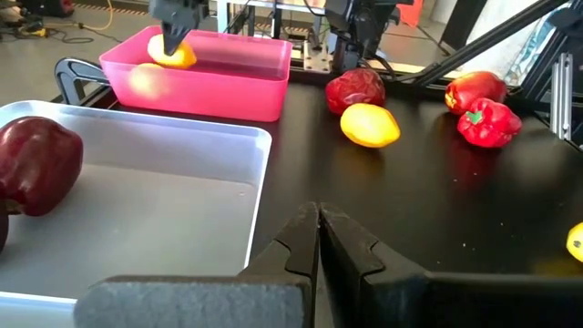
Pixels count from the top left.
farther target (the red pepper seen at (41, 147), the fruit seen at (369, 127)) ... fruit
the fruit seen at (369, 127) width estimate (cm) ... 7.2
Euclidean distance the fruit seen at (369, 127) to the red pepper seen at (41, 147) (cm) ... 33.6
